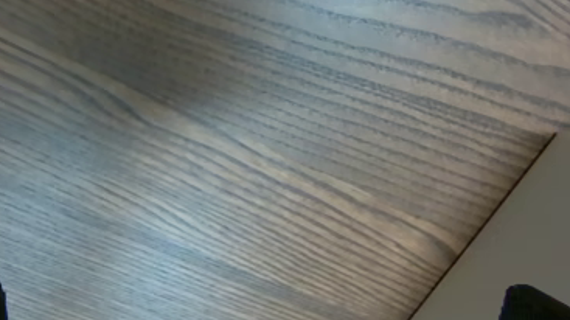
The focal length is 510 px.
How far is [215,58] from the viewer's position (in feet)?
0.77

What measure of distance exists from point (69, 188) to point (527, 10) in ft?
0.81

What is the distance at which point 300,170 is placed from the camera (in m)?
0.27

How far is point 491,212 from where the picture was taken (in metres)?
0.30

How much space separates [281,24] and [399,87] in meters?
0.07

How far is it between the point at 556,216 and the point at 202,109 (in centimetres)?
18.2

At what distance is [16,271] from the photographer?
0.27 m

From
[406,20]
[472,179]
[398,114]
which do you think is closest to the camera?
[406,20]

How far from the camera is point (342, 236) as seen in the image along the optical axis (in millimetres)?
290

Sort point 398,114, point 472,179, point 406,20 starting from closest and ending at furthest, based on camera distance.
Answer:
point 406,20, point 398,114, point 472,179

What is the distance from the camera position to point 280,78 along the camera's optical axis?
0.24 m

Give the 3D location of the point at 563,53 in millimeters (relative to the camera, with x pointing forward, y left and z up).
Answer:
(263, -142, 55)

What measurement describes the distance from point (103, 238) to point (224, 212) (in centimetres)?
6.6

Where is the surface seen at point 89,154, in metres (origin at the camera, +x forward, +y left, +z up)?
(0.246, 0.098, 0.003)

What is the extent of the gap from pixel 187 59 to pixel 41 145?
0.08 meters

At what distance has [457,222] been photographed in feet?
0.98

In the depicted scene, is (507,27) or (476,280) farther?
(476,280)

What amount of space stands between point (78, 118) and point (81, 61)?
0.094 feet

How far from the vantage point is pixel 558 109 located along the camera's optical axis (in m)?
0.28

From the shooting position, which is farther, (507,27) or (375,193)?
(375,193)

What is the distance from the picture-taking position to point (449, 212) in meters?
0.29

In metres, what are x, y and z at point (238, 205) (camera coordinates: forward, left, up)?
(0.271, 0.025, -0.024)
